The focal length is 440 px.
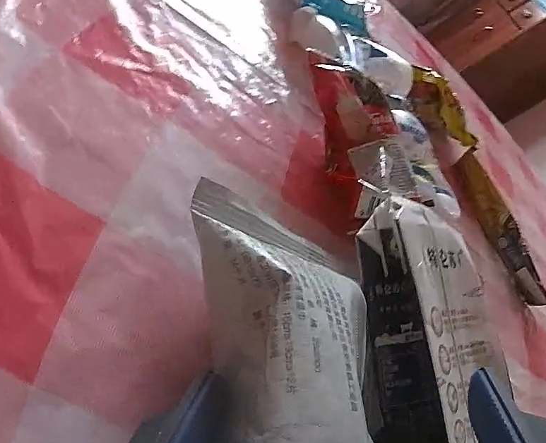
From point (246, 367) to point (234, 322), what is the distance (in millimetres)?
13

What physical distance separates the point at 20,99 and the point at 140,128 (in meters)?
0.05

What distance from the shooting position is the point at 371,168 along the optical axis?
19.5 cm

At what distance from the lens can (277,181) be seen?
0.617ft

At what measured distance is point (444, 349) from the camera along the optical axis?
13.9 centimetres

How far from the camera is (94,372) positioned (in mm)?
104

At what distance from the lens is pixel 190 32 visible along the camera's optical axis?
20.3 centimetres

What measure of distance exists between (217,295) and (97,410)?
4.5 cm

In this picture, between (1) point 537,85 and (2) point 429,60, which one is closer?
(2) point 429,60

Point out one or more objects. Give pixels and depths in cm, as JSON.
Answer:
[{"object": "grey pouch", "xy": [297, 412], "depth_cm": 10.0}]

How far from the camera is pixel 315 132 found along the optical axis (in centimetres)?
22.8

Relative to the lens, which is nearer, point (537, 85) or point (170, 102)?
point (170, 102)

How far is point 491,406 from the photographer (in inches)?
3.38

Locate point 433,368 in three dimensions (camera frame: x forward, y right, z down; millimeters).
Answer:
(129, 52, 48)

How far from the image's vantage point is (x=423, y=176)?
0.813ft

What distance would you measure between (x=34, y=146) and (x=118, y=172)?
0.101 ft

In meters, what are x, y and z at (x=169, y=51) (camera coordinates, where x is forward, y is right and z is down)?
(0.186, -0.050, -0.078)

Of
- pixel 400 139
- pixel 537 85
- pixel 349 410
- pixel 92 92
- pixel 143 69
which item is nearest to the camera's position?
pixel 349 410
